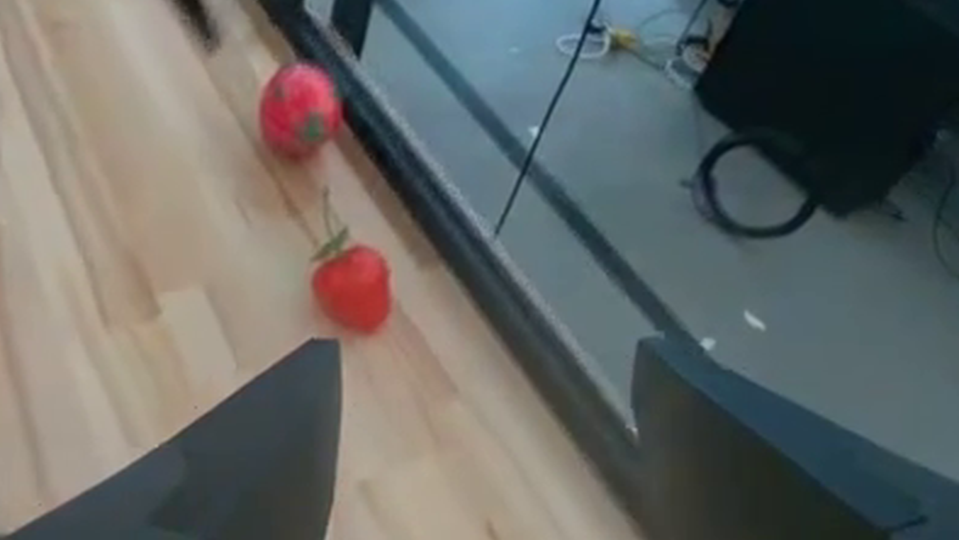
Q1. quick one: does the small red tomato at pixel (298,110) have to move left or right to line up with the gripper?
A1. right

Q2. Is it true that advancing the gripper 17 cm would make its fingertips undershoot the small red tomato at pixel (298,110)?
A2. yes

